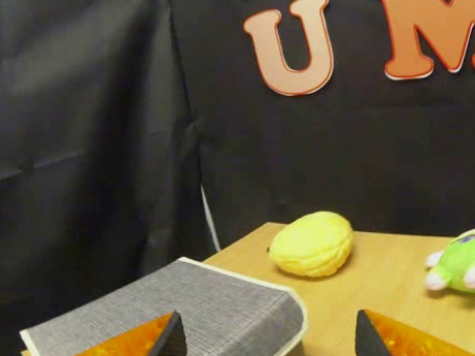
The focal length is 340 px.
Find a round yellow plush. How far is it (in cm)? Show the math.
Location: (312, 244)
Edge pixels: (271, 244), (351, 244)
Apparent span = 351 − 271 = 80 px
Actual span ≈ 15.2 cm
Distance from the camera = focal length × actual span ÷ apparent span = 340 × 15.2 ÷ 80 = 64.6 cm
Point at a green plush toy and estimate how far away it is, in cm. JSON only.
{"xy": [473, 267], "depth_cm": 38.8}
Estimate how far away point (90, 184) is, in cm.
92.8
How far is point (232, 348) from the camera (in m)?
0.247
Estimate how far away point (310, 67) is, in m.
0.873
